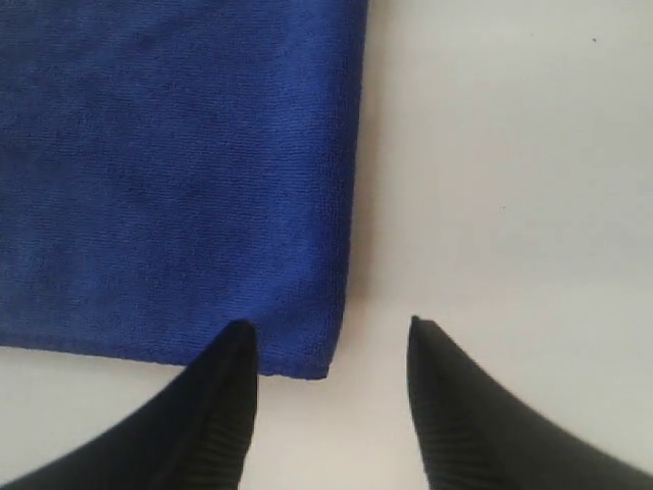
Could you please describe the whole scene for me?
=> A blue cloth lies on a pale, plain surface, covering the upper left part of the view. Two dark gripper fingers reach in from the bottom edge, with the left one over the cloth's lower edge near its corner. The right side of the surface is largely clear.
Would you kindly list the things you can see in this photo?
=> Blue cloth, pale surface, two dark gripper fingers
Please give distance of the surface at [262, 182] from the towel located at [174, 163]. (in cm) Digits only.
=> 3.4
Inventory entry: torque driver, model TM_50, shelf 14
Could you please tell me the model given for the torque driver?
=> TM_50
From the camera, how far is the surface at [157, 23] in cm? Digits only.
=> 18.8
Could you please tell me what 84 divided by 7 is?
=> 84 divided by 7 is 12.
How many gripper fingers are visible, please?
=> Two
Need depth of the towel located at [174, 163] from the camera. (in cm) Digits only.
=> 18.4
